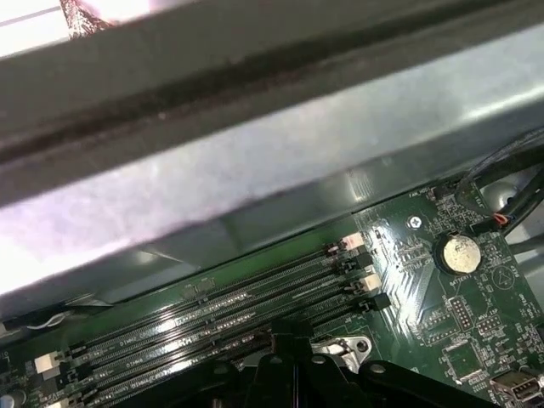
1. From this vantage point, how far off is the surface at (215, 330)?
16.6 centimetres
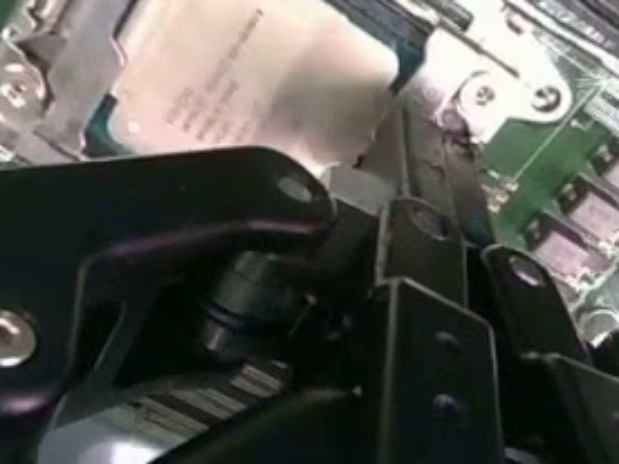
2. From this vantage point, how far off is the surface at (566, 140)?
17.0 centimetres
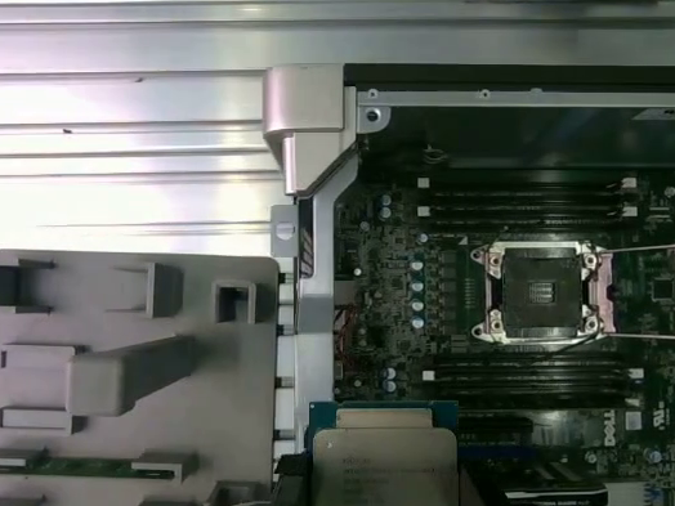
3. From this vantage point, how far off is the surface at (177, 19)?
40.9 centimetres
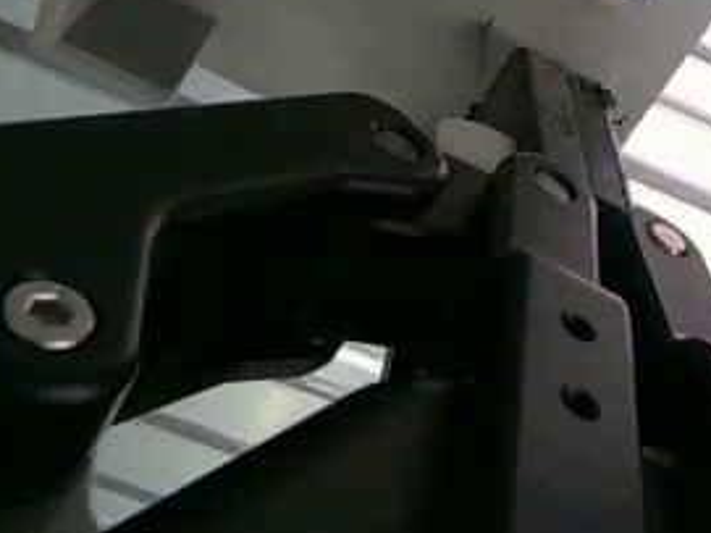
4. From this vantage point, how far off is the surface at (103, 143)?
9.3 centimetres
